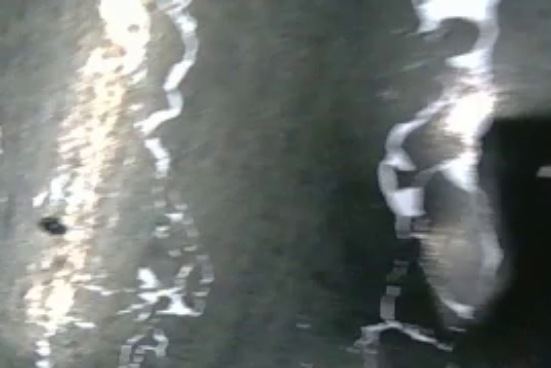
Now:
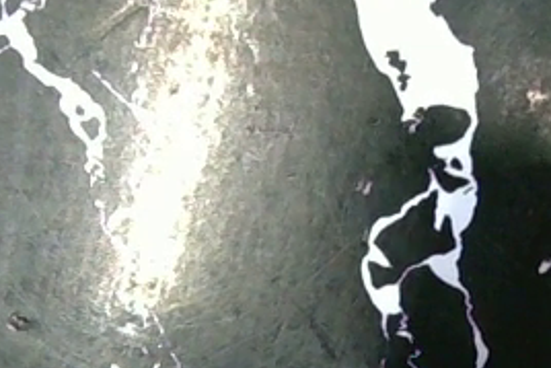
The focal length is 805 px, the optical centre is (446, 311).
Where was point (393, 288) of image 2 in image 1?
[408, 192]
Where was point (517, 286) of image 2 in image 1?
[520, 190]
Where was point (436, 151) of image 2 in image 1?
[454, 61]
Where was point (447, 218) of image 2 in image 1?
[459, 125]
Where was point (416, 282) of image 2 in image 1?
[430, 186]
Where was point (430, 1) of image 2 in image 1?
out of view
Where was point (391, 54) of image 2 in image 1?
out of view
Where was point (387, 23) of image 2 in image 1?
out of view
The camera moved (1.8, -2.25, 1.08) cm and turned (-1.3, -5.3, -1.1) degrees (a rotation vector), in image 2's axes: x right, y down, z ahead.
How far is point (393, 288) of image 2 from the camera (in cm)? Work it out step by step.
In image 1: (408, 192)
Lens distortion: small
With the camera's turn undone = (408, 192) rotated by (1.3, 5.3, 1.1) degrees = (485, 173)
Parallax in y = 173 − 288 = -115 px
Pixels from centre = 173 − 311 = -138 px
Depth = (focal length × move down − pixels from centre × move ahead) / parallax = (805 × (-2.25) − (-138) × 1.08) / (-115) = (-1811.25 − (-149.04)) / (-115) = -1662.21 / (-115) = 14.5 cm
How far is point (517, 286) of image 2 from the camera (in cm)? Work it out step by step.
In image 1: (520, 190)
Lens distortion: small
With the camera's turn undone = (520, 190) rotated by (1.3, 5.3, 1.1) degrees = (599, 172)
Parallax in y = 172 − 286 = -114 px
Pixels from centre = 172 − 311 = -139 px
Depth = (focal length × move down − pixels from centre × move ahead) / parallax = (805 × (-2.25) − (-139) × 1.08) / (-114) = (-1811.25 − (-150.12)) / (-114) = -1661.13 / (-114) = 14.6 cm
